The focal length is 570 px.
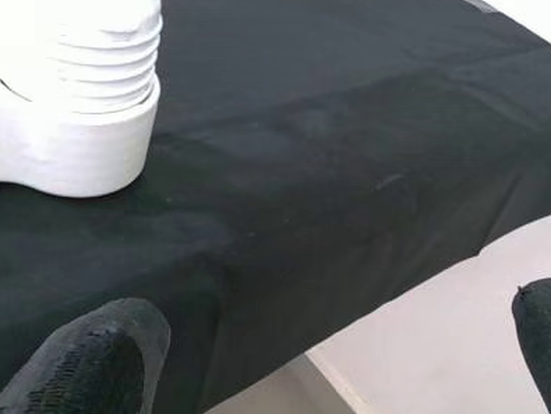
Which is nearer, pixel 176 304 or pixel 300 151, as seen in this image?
pixel 176 304

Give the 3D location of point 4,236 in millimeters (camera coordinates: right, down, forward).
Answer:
(-113, 13, 244)

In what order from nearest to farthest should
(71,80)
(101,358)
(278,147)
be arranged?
(101,358) → (71,80) → (278,147)

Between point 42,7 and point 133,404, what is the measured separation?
183mm

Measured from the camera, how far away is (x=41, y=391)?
0.07m

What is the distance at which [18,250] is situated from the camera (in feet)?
0.79

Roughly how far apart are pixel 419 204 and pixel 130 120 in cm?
22.8

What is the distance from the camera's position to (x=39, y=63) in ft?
0.77

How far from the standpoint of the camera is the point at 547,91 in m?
0.58

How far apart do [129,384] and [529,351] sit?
6.5 centimetres

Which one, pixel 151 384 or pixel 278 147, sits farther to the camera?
pixel 278 147

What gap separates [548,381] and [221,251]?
0.21 metres

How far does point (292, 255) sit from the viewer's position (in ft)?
1.05

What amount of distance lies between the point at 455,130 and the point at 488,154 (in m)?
0.04

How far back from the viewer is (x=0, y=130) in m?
0.25

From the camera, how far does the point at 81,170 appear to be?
0.869 ft

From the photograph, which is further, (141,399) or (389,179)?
(389,179)

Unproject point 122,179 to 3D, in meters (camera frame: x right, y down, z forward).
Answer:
(-0.074, -0.013, 0.283)

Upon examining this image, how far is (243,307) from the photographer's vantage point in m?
0.30

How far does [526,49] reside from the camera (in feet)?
2.13

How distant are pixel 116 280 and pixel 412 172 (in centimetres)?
24.2

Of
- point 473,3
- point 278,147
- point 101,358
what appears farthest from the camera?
point 473,3

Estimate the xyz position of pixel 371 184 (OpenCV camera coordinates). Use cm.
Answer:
(6.5, -1.4, 38.1)
